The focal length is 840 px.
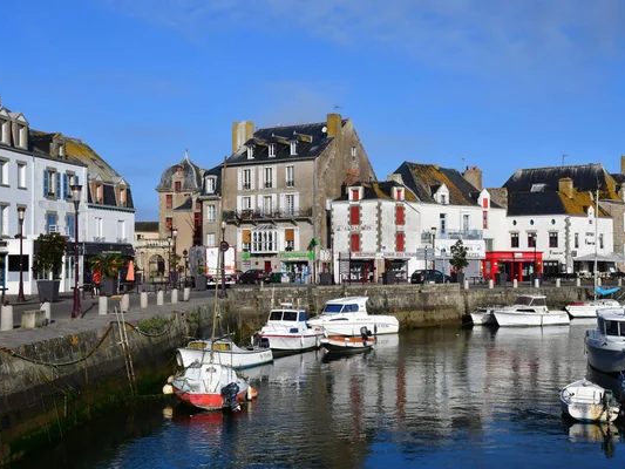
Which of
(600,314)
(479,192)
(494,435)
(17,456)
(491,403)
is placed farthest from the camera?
(479,192)

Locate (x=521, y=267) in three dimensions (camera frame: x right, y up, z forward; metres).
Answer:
(18.28, -2.93, 73.54)

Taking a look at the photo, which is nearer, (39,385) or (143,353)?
(39,385)

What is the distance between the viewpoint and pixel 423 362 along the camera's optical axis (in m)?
35.9

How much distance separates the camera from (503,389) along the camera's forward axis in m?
29.3

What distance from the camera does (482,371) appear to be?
111 ft

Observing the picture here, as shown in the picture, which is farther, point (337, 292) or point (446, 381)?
point (337, 292)

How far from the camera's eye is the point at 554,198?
74.8m

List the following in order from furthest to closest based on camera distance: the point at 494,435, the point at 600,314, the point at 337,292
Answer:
the point at 337,292 > the point at 600,314 > the point at 494,435

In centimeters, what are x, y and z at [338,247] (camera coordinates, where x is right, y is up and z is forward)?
(200, -105, 6518)

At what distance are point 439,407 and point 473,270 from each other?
1768 inches

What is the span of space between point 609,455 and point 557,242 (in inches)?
2171

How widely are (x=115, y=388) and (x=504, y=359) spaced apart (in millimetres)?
19056

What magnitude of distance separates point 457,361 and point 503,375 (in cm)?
403

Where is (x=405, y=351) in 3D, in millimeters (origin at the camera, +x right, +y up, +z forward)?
(4400, -5542, 39916)

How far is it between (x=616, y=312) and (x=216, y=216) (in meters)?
42.4

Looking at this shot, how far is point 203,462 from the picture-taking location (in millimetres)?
19700

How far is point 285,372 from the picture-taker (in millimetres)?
32943

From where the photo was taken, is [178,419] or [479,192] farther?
[479,192]

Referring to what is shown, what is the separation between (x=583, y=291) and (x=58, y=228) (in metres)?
36.7

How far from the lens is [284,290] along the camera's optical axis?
47.7m

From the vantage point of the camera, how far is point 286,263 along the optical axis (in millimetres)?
66511

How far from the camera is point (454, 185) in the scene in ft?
240
